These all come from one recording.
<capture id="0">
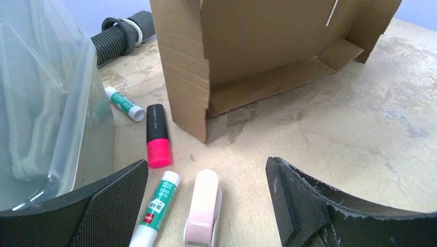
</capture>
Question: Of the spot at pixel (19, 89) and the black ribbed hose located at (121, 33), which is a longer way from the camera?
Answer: The black ribbed hose located at (121, 33)

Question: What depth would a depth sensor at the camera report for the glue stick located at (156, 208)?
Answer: About 21.3 cm

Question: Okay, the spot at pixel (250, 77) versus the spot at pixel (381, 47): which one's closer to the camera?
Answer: The spot at pixel (250, 77)

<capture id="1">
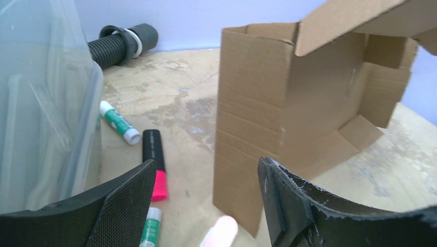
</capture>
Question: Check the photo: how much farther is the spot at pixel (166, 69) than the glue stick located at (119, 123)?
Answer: About 14.9 cm

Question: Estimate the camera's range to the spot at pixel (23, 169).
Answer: About 9.4 cm

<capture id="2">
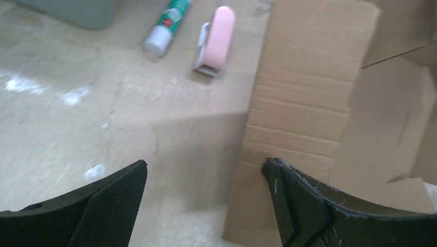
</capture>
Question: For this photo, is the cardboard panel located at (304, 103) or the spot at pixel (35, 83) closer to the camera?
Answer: The cardboard panel located at (304, 103)

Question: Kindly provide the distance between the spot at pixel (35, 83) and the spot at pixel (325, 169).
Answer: About 23.0 cm

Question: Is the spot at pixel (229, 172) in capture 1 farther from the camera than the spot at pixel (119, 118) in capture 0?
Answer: No

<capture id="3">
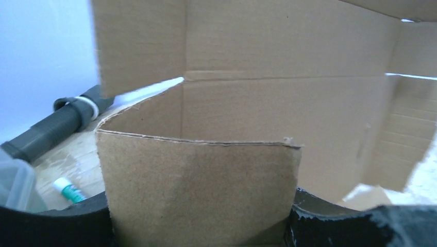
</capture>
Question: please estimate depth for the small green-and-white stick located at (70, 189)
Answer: About 31.6 cm

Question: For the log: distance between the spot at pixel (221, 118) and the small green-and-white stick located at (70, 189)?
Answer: About 29.6 cm

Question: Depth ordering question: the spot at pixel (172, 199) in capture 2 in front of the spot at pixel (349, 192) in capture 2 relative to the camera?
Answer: Yes

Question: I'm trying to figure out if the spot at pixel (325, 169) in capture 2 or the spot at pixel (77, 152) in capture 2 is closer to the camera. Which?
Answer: The spot at pixel (325, 169) in capture 2

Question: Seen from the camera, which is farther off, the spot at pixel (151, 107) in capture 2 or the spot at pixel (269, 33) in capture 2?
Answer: The spot at pixel (151, 107) in capture 2

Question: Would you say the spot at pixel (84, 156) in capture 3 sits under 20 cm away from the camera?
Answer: No

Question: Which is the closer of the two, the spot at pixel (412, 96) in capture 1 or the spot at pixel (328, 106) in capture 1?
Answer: The spot at pixel (328, 106) in capture 1

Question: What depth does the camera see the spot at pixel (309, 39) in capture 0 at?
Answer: About 37.1 cm

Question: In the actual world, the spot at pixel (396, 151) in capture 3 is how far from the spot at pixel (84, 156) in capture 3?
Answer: About 48.4 cm

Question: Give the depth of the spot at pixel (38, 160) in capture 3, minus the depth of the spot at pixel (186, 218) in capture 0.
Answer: 15.0 cm

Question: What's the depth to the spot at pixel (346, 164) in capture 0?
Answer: About 26.6 cm

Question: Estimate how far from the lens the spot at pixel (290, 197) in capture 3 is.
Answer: About 6.5 cm

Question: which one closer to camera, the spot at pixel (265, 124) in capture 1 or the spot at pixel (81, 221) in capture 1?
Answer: The spot at pixel (81, 221) in capture 1

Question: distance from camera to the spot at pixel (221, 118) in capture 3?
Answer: About 14.2 cm

